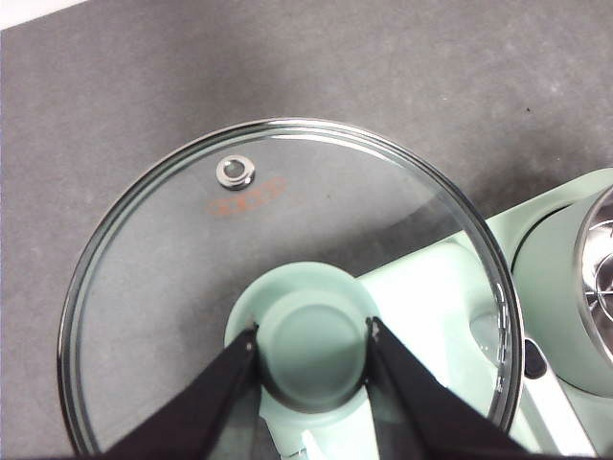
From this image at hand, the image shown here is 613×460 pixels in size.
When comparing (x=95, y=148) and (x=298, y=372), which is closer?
(x=298, y=372)

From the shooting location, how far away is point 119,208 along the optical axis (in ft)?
0.484

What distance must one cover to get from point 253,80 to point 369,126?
0.126 meters

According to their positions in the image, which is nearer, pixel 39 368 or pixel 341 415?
pixel 341 415

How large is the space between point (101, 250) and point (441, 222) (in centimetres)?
32.5

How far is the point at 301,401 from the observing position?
3.99 inches

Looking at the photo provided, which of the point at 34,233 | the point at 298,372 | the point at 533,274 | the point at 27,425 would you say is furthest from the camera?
the point at 34,233

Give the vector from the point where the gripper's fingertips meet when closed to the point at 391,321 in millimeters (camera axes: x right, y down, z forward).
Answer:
(54, 35, 186)

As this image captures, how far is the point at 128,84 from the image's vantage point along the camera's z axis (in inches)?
16.99

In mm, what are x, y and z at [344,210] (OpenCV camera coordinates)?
(29, -19, 407)

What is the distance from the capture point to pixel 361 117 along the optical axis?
0.437 m

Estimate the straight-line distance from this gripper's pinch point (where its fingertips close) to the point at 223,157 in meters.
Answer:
0.072

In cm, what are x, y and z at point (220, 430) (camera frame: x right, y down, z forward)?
(-1.8, 3.8, 8.2)

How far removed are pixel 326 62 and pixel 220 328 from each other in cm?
28.3

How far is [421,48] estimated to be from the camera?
1.496ft

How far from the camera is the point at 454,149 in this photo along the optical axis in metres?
0.432

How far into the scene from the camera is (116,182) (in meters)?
0.409

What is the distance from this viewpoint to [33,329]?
37.8 cm

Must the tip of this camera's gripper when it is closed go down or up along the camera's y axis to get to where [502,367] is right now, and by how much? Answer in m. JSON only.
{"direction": "down", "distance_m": 0.019}

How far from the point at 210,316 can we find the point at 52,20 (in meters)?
0.343

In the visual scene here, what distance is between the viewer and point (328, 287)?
114mm

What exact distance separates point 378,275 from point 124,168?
0.263 metres

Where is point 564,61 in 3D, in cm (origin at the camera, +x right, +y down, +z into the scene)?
(26.3, -17.7, 45.7)

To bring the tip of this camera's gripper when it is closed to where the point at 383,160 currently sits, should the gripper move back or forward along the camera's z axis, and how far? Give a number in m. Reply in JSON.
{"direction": "forward", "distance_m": 0.039}

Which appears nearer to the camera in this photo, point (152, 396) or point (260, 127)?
point (260, 127)

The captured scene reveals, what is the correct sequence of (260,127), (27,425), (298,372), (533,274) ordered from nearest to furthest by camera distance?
(298,372) → (260,127) → (533,274) → (27,425)

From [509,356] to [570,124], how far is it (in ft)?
1.242
